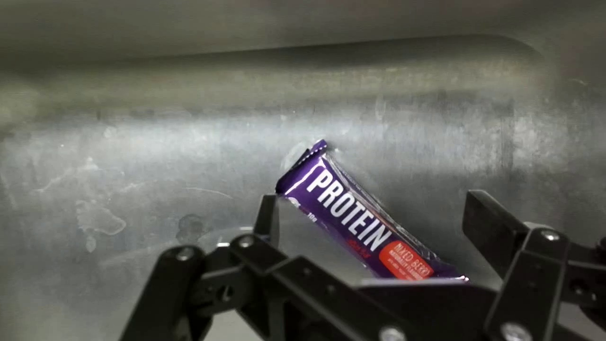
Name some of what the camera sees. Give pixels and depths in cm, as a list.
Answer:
- sink (119, 156): 23.5 cm
- purple wrapped bar (348, 209): 21.3 cm

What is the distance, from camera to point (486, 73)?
8.30 inches

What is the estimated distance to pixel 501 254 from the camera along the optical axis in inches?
5.20

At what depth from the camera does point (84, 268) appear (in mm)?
252

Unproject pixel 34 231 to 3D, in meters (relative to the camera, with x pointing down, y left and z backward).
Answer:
(0.043, 0.192, -0.247)

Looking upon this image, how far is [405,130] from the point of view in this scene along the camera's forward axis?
0.22 metres

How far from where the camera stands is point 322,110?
22.2 cm

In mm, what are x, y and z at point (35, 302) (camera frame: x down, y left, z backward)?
(97, 199, -257)

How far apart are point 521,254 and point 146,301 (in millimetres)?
106

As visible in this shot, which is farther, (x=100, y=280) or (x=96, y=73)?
(x=100, y=280)

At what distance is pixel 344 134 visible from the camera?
0.736 feet

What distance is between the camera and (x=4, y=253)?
9.78 inches

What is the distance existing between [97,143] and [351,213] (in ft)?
0.57

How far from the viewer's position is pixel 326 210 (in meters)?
0.21

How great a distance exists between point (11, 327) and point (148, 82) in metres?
0.21

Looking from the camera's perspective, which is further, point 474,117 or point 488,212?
point 474,117

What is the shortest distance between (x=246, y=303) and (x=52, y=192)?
200 millimetres

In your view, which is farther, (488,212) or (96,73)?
(96,73)
